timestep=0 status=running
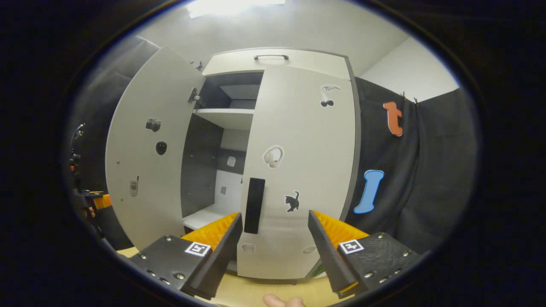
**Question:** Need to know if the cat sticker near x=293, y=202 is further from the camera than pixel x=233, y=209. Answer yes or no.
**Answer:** no

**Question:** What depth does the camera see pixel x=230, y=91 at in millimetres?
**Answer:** 533

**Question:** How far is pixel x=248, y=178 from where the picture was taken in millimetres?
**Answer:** 274

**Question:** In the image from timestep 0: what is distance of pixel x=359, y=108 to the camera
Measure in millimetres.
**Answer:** 299

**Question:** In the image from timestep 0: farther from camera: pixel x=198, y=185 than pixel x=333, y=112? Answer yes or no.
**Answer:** yes

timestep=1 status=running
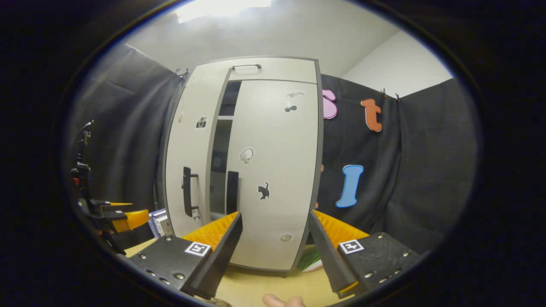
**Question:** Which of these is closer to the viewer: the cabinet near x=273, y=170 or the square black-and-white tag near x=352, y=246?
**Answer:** square black-and-white tag

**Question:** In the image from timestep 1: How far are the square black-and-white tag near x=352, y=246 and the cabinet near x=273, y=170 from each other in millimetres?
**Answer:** 308

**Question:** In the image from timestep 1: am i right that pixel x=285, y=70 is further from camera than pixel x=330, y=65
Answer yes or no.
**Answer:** no

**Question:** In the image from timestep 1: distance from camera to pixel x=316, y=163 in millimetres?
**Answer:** 363

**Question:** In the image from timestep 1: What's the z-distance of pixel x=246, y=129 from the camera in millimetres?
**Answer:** 379

